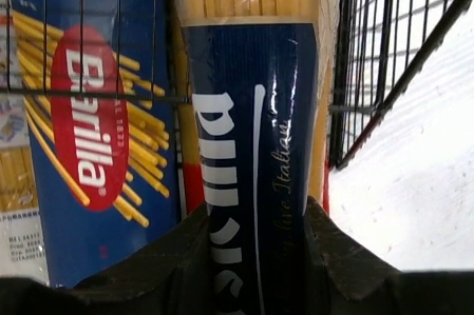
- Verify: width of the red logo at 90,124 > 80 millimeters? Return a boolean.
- False
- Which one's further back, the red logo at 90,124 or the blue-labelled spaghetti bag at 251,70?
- The red logo.
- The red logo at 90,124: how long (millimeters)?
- Approximately 83 millimeters.
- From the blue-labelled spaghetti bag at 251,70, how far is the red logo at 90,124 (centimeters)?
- Approximately 11.5 centimeters.
